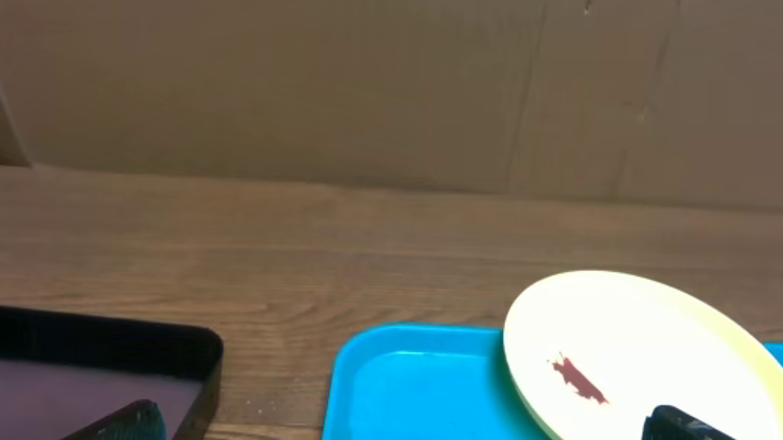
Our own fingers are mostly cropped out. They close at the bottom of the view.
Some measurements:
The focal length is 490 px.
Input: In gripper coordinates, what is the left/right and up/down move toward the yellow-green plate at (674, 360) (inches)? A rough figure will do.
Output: Move 8 in to the right and 6 in down.
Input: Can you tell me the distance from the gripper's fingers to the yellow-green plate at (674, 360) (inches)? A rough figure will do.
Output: It's 13 in.
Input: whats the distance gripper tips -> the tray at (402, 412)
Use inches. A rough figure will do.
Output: Roughly 9 in.
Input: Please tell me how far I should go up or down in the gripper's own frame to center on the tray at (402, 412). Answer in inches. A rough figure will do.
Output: For the arm to point straight at the tray at (402, 412), its up/down shift in gripper coordinates is 6 in down.
